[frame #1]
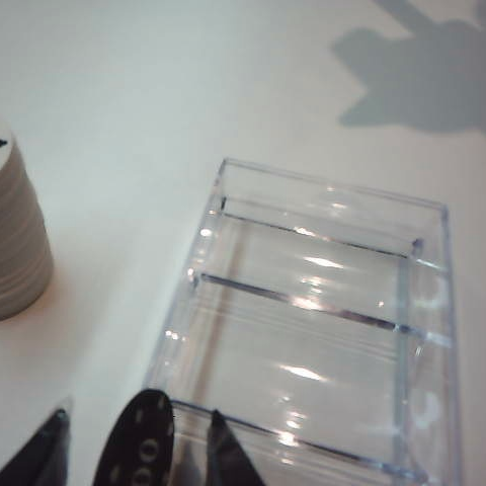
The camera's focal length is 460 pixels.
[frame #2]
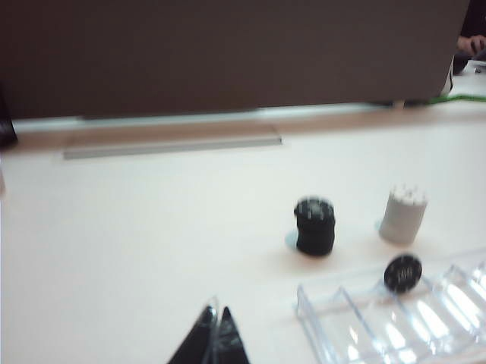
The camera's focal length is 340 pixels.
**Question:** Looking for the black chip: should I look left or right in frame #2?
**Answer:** Right

